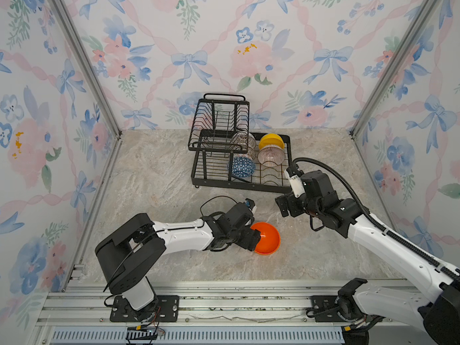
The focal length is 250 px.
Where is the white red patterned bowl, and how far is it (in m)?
(246, 143), 0.846 m
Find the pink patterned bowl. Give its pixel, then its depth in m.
(271, 155), 1.098 m
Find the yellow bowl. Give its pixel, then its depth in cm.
(269, 139), 107.3 cm
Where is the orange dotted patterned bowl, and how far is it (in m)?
(247, 150), 0.843 m
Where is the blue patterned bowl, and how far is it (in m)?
(243, 167), 1.057 m
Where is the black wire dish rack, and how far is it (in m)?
(226, 155), 0.888 m
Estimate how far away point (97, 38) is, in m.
0.912
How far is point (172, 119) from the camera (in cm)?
121.0
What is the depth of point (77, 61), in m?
0.933
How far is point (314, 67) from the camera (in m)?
1.005
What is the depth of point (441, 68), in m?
0.798
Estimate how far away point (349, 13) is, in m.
0.857
